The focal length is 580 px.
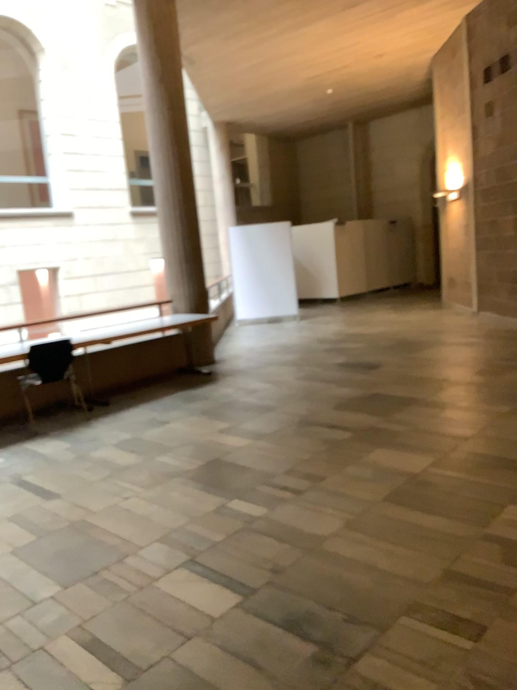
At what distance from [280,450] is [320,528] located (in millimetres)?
1237

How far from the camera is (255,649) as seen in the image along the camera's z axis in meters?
2.17

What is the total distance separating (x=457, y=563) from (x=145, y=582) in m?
1.42

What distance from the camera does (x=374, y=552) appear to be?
2758 mm

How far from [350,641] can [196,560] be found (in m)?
0.93

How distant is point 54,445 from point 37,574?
6.93 feet

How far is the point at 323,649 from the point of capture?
6.99 feet

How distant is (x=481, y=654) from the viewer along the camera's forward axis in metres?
2.05

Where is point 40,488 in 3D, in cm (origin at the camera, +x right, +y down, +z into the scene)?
(-149, 98, 394)

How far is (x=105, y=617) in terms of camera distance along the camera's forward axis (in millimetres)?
2455

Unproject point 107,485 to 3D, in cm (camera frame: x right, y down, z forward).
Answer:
(-101, 95, 388)

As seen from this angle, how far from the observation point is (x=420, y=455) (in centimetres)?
390

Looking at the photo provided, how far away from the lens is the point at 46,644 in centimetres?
232

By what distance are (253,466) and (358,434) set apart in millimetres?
916

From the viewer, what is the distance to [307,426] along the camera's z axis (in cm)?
473

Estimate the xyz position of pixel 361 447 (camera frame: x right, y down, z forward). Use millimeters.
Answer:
(724, 746, 4156)

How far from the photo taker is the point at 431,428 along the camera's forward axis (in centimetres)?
439
